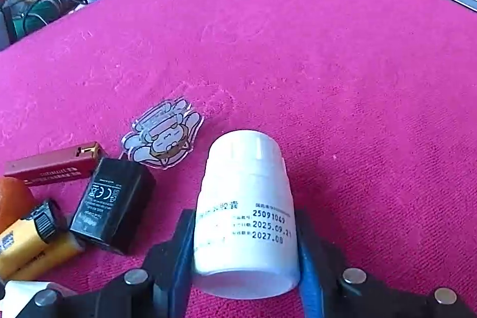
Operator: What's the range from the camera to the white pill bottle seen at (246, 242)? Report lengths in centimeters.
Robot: Approx. 8.9 cm.
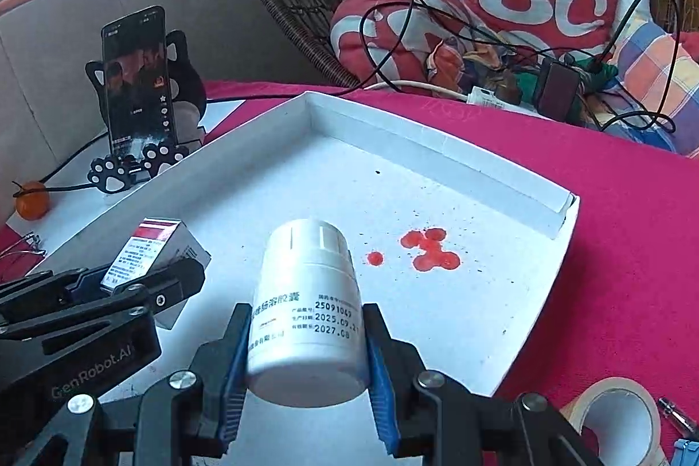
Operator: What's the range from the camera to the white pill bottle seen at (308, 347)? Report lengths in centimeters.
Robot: Approx. 8.5 cm.
